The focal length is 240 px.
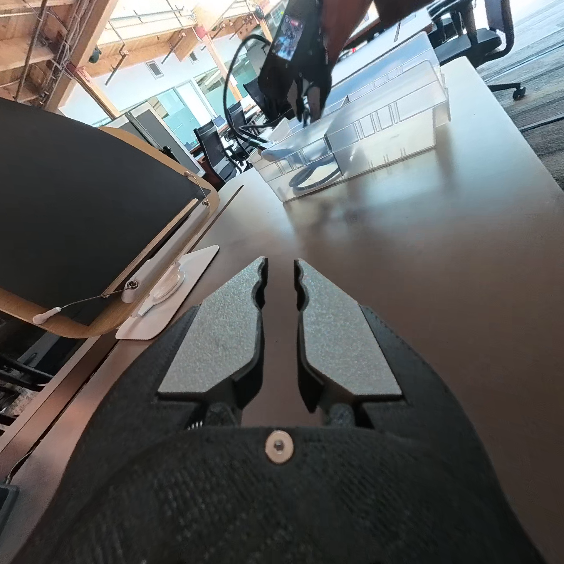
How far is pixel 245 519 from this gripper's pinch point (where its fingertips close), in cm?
12.5

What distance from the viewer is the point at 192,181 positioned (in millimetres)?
435

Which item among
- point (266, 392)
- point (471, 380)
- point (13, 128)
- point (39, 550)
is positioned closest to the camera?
point (39, 550)

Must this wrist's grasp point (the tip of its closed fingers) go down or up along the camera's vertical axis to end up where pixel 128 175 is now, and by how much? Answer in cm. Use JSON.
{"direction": "up", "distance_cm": 15.3}

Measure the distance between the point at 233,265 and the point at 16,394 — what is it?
3.497 meters

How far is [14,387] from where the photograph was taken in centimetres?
245.2

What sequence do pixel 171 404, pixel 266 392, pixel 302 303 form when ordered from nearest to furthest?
pixel 171 404 < pixel 302 303 < pixel 266 392

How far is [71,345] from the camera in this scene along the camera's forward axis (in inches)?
56.89

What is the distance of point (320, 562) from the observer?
3.7 cm

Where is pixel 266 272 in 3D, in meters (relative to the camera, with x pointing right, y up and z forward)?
(-0.008, 0.005, 0.127)

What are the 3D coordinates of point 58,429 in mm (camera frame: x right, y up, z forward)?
(-318, -210, 337)

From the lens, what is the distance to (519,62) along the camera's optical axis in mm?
1946

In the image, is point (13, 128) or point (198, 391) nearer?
point (198, 391)

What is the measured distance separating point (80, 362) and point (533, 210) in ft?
2.239

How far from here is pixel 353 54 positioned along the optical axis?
185.9 cm

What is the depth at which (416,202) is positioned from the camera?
0.268m

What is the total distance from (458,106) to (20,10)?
569.9cm

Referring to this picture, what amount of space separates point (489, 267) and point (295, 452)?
203mm

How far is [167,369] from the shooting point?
0.230 ft

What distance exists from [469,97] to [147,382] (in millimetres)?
551

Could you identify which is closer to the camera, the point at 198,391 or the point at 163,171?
the point at 198,391

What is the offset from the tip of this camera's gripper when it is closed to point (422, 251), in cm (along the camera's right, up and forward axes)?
(13.0, 1.4, 6.6)

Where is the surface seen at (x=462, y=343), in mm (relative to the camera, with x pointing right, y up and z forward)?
(116, -40, 153)

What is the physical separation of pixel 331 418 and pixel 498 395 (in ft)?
0.419

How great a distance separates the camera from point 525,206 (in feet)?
0.638

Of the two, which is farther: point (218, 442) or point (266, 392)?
point (266, 392)

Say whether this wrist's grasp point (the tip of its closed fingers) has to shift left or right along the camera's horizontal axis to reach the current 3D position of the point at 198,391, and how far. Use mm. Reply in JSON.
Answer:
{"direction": "left", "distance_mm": 22}
